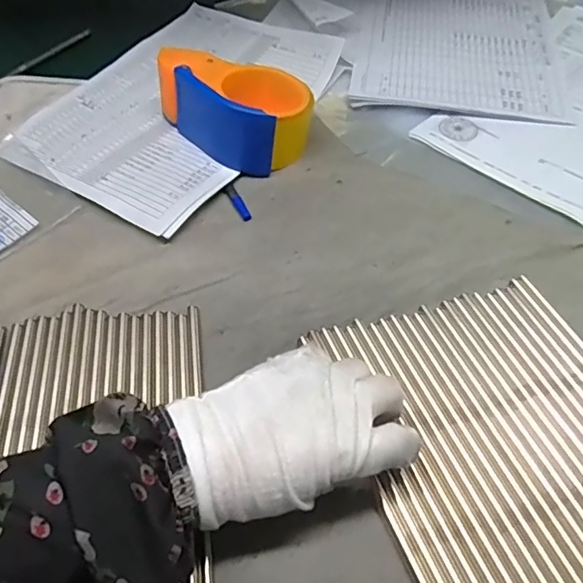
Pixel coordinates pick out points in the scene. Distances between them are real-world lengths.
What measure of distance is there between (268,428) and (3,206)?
1.075ft

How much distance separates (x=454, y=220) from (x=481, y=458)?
0.631 feet

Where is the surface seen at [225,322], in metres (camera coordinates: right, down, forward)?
(-0.046, 0.021, 0.367)

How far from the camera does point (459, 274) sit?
15.21 inches

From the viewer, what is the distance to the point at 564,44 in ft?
1.885

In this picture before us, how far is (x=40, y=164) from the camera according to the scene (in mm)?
461

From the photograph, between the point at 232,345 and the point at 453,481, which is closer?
the point at 453,481

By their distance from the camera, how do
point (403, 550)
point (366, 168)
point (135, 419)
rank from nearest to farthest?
point (135, 419) → point (403, 550) → point (366, 168)

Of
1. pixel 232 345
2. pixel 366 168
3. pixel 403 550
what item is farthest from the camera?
pixel 366 168

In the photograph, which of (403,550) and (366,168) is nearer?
(403,550)

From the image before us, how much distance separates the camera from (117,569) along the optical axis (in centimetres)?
21.6

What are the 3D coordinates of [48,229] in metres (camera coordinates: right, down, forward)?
(-0.196, -0.050, 0.428)

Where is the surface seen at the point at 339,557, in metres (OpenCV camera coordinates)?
(0.025, 0.139, 0.277)

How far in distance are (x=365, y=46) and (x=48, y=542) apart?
0.542 metres

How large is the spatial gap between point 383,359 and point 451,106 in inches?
11.50

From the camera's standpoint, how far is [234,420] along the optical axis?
9.89 inches

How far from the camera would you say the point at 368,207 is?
0.432m

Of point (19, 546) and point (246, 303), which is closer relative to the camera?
point (19, 546)

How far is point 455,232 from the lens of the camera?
0.412m

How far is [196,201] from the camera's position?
43.2cm

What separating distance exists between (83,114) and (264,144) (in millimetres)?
202

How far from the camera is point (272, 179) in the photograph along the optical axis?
456mm

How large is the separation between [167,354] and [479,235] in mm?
249
